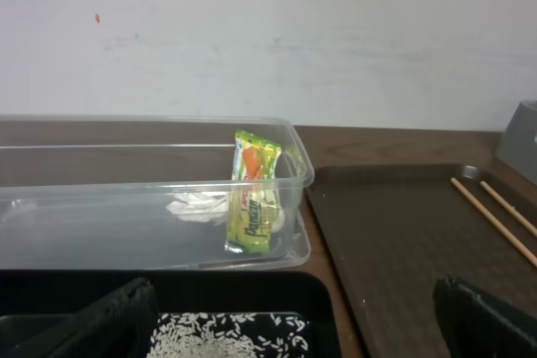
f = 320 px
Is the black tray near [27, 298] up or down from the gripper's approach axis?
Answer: down
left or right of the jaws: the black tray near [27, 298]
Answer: left
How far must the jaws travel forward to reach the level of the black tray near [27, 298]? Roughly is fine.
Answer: 11 centimetres
